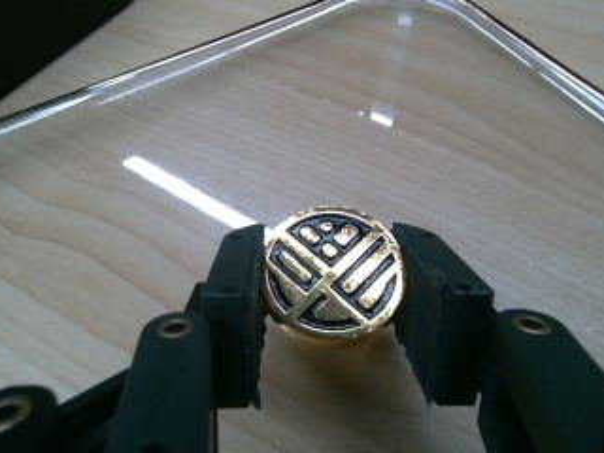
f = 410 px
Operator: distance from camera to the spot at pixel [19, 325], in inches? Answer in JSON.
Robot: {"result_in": 4.9}
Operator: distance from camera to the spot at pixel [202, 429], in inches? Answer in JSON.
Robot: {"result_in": 1.9}
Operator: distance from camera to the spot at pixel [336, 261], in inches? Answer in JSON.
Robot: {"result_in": 3.4}
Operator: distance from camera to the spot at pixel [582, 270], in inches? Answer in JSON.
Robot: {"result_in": 4.9}
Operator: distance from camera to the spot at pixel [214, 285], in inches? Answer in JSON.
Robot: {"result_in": 2.9}
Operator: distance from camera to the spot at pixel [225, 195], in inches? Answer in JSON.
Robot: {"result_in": 5.8}
